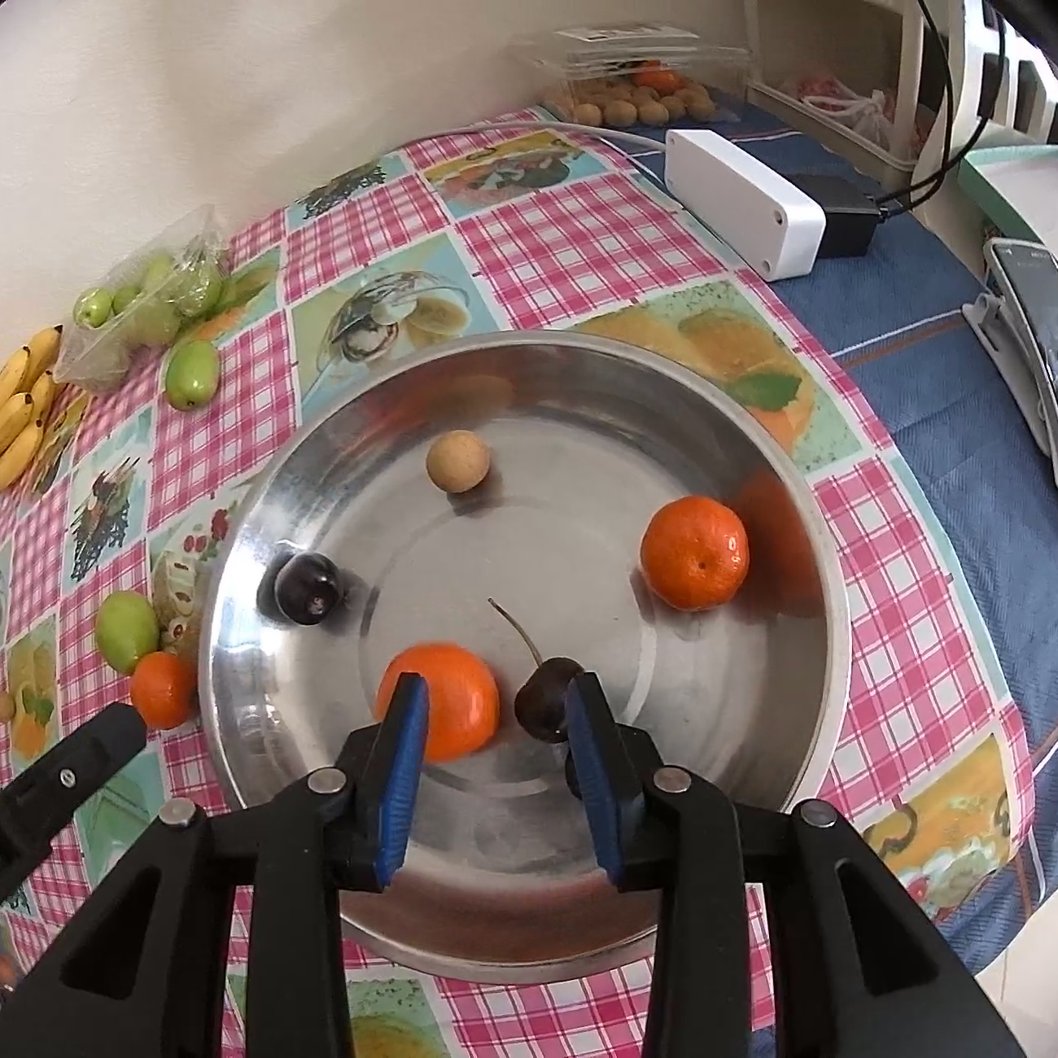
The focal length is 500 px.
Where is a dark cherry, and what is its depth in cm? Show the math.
Position in the image: (544, 707)
Edge pixels: (535, 739), (555, 657)
Size in the image = √((555 - 535)² + (739 - 657)²) = 84 px
Real size ≈ 2.7 cm
Distance from the camera = focal length · real size / size in the image = 500 · 2.7 / 84 = 16.1 cm
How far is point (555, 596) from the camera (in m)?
0.182
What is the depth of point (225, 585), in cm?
18.6
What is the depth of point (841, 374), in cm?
17.8
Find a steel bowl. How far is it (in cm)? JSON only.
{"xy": [780, 716], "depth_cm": 13.3}
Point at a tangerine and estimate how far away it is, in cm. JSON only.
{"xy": [452, 716], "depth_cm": 14.5}
